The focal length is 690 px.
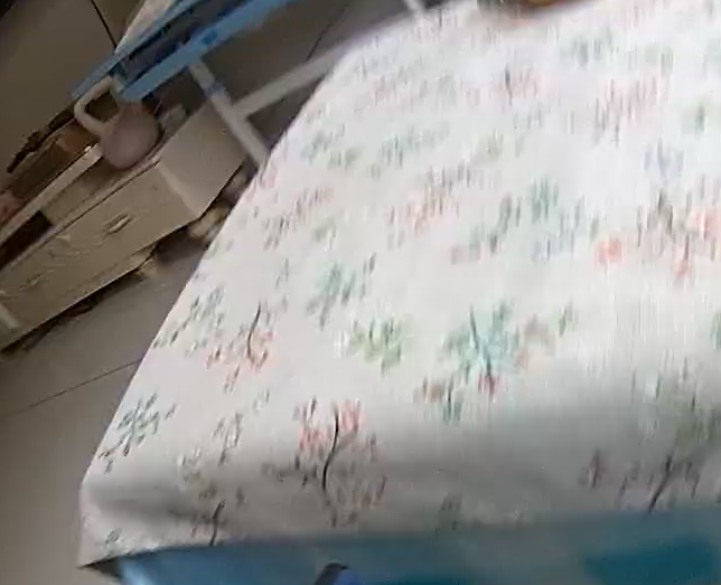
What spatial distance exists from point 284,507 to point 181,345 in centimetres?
14.1

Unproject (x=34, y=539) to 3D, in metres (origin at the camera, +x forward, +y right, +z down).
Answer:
(1.404, -0.795, 0.513)

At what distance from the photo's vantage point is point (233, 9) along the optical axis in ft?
4.183

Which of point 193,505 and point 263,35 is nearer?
point 193,505

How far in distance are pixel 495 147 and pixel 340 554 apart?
0.210 metres

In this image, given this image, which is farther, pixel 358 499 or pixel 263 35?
pixel 263 35

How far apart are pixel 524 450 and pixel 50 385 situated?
2099mm

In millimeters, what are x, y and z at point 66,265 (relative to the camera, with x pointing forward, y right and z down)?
(2099, -966, -116)

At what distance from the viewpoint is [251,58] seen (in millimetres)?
1796

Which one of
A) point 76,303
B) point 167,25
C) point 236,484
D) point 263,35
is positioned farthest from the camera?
point 76,303

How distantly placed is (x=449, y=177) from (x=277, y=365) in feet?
0.416

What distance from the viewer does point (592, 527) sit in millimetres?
233

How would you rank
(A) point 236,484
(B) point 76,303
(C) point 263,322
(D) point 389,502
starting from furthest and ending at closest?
1. (B) point 76,303
2. (C) point 263,322
3. (A) point 236,484
4. (D) point 389,502

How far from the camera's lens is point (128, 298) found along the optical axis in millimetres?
2034

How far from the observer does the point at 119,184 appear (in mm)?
1788

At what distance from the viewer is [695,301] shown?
18.2 centimetres

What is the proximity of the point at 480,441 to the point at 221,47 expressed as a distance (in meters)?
1.805

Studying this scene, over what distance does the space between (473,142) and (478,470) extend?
201 mm

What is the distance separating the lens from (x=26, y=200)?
206.3 centimetres

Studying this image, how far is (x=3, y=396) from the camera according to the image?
91.29 inches

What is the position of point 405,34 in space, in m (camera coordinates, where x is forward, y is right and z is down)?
(0.609, 0.029, -0.239)

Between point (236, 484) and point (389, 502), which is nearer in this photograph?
point (389, 502)

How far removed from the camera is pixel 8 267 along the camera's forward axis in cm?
223.2
